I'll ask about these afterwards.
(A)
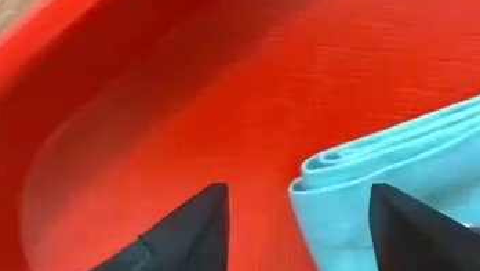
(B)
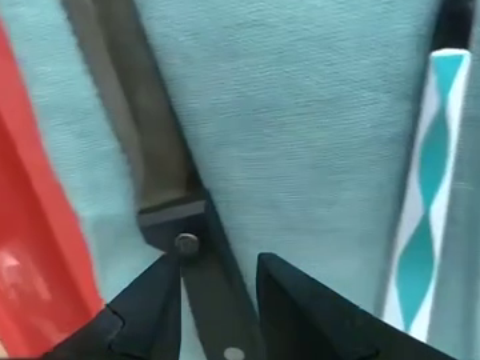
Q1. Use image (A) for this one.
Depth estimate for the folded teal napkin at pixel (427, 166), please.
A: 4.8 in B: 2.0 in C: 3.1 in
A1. A

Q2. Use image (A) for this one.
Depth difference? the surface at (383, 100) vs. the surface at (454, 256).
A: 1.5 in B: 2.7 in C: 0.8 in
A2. B

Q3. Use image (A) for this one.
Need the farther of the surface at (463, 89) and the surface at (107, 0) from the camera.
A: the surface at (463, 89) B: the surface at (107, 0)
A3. A

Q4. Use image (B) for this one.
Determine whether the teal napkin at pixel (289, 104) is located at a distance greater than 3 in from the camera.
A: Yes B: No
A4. A

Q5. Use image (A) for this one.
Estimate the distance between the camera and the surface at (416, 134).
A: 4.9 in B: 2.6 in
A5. A

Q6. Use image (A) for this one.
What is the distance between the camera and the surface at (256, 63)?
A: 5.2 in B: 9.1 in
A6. A

